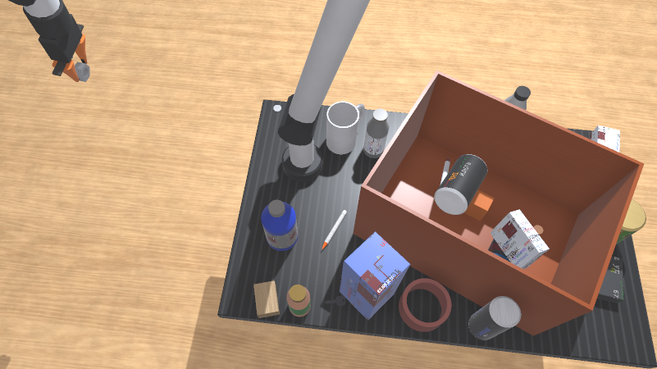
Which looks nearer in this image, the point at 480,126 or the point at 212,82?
the point at 480,126

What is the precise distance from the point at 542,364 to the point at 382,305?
862 millimetres

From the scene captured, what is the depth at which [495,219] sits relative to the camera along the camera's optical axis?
3.324 ft

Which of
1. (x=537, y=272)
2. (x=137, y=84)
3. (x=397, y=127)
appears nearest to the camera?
(x=537, y=272)

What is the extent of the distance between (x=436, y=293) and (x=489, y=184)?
28.8 cm

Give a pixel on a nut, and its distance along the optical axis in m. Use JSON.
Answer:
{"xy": [82, 71], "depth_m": 0.911}

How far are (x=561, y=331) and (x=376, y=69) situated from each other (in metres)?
1.383

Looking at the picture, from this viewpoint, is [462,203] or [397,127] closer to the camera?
[462,203]

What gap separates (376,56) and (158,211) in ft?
3.664

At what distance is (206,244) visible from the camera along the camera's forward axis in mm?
1646

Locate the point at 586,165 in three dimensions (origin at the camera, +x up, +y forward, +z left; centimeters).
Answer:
(3.6, 89.7, -48.8)

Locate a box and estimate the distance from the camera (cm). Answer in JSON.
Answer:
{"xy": [371, 275], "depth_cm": 75.5}

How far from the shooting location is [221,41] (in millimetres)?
2087

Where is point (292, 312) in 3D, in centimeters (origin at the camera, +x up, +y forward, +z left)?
(-24.8, 90.3, 7.0)

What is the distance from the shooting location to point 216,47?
207.1cm

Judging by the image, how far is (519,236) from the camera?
0.871 metres

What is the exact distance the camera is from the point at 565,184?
0.970m

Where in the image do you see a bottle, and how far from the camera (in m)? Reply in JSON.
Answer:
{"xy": [376, 134], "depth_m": 0.996}

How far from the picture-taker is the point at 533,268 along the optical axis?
96.4cm

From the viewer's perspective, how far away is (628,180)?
2.749 feet
